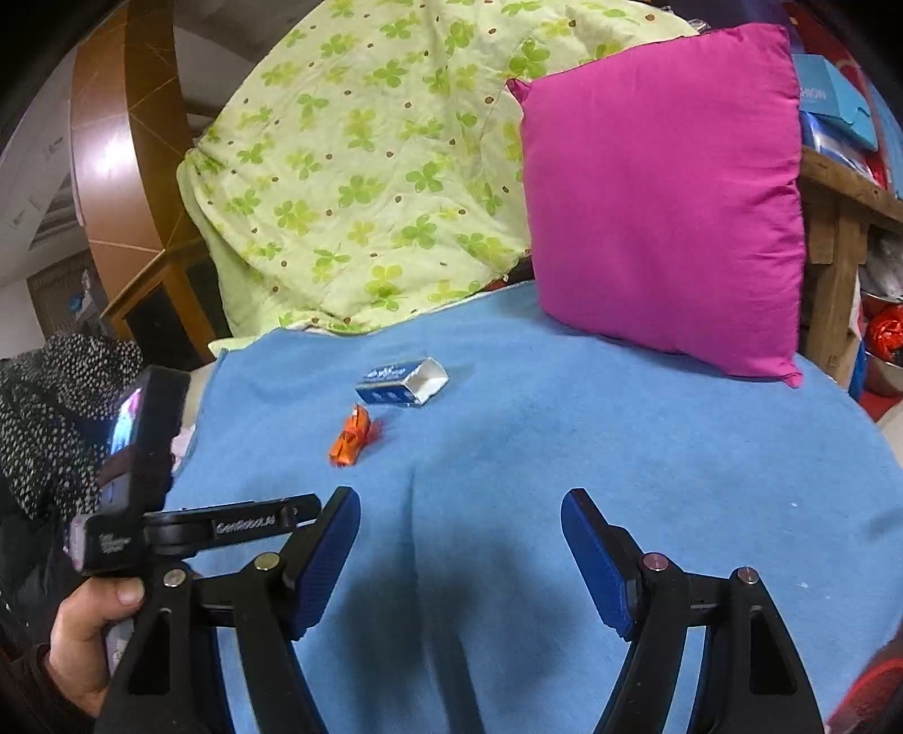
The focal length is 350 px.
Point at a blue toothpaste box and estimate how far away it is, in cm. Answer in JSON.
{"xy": [402, 383], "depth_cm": 36.4}
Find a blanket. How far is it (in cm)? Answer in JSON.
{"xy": [353, 192], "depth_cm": 80.8}
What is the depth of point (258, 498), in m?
0.350
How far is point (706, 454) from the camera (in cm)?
22.2
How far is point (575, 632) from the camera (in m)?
0.157
